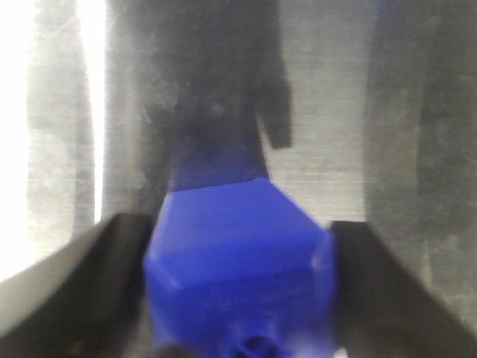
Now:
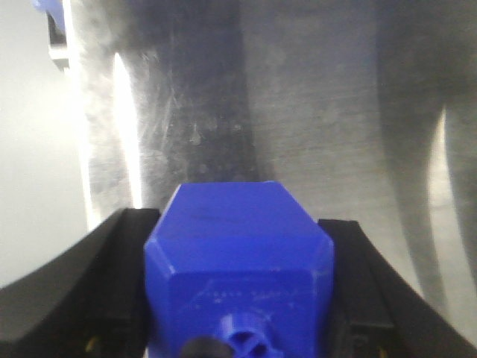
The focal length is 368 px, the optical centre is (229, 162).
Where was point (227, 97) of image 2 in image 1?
[206, 45]
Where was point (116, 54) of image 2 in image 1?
out of view
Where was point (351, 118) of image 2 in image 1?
[432, 124]
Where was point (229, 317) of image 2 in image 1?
moved
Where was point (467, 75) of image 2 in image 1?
out of view
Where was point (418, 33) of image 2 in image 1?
out of view
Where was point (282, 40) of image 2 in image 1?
out of view
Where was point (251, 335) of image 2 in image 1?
moved
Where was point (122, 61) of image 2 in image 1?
out of view
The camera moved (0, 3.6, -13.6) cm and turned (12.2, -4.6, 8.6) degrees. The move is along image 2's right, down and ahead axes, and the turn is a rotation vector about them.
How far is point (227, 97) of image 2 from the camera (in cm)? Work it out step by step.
In image 1: (206, 45)
Lens distortion: small
With the camera's turn undone = (206, 45) rotated by (-12.2, 4.6, -8.6) degrees = (225, 129)
Disparity in y = 129 - 97 = 32 px
Pixels from centre = 129 - 162 = -33 px
Depth = (focal length * move down - pixels from centre * move ahead) / disparity = (368 * 3.6 - (-33) * (-13.6)) / 32 = (1324.8 - 448.8) / 32 = 876 / 32 = 27.4 cm
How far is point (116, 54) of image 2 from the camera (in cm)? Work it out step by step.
In image 1: out of view, so can't triangulate
Depth by eye: about 27.2 cm
